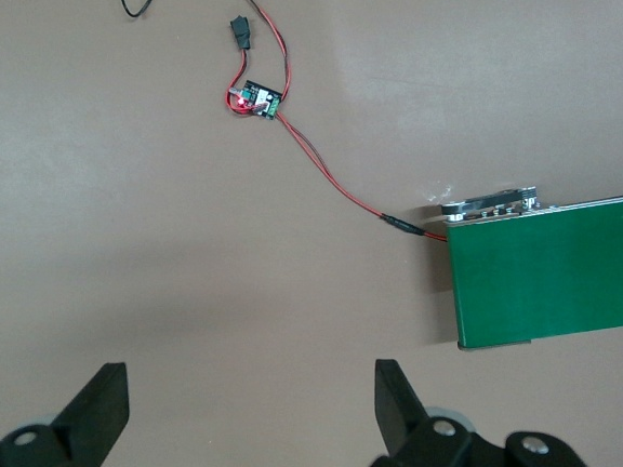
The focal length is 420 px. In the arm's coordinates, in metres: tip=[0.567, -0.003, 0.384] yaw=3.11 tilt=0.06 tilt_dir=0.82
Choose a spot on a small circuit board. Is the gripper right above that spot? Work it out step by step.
Small circuit board: at (256, 94)
Spot straight below the gripper: (283, 220)
Gap right in the picture ≈ -0.030 m
Gap up in the picture ≈ 0.161 m
Picture right, in the arm's axes = (cos(yaw), sin(yaw)) = (cos(3.11), sin(3.11)) = (-1.000, 0.032)
Picture up, in the arm's axes = (-sin(yaw), cos(yaw)) = (-0.032, -1.000)
Move = gap right · picture right + gap up · picture up = -0.030 · (-1.000, 0.032) + 0.161 · (-0.032, -1.000) = (0.025, -0.162) m
Target = tip + move = (0.567, -0.003) + (0.025, -0.162) = (0.592, -0.165) m
Length of the move = √(0.025² + (-0.162)²) = 0.164 m
Lined up (within 0.02 m)? 0.164 ≥ 0.02, so no
